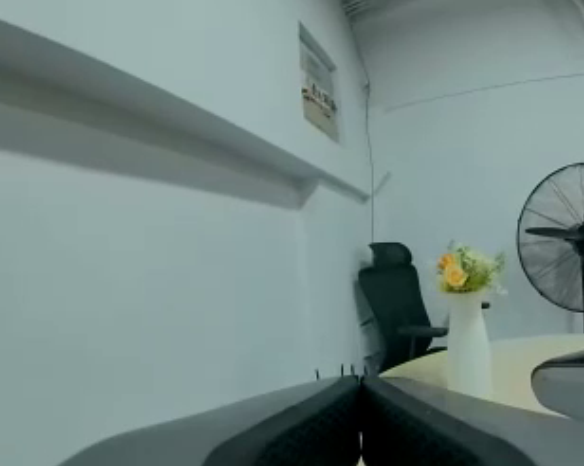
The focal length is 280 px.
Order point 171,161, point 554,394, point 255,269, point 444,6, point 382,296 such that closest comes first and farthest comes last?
1. point 554,394
2. point 171,161
3. point 255,269
4. point 382,296
5. point 444,6

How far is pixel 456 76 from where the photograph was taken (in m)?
1.695

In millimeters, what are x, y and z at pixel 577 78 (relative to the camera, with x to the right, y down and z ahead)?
(1892, -1115, 1214)

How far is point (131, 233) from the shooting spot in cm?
68.9

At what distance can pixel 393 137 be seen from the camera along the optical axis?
6.351ft

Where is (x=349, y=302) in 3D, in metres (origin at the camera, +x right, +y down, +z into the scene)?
(0.307, 0.381, 1.512)

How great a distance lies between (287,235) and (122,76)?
0.880m

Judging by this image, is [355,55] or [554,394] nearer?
[554,394]

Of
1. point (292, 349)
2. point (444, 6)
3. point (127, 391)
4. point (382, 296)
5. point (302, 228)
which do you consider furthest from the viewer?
point (444, 6)

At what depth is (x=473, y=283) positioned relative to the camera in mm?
478

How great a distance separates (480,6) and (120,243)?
2722mm

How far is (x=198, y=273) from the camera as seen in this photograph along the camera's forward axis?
84.9cm

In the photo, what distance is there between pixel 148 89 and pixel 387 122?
1780mm

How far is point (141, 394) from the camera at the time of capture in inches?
24.67

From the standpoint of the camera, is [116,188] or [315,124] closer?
[116,188]

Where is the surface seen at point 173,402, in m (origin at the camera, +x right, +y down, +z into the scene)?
(-0.329, 0.441, 0.692)

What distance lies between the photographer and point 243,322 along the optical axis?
0.973 metres

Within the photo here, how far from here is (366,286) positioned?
1510 mm

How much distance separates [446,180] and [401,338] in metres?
1.086

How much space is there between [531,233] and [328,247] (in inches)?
42.77

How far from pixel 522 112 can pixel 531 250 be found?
3.316 ft

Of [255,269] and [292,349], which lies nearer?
[255,269]

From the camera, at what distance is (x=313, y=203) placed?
136.9cm
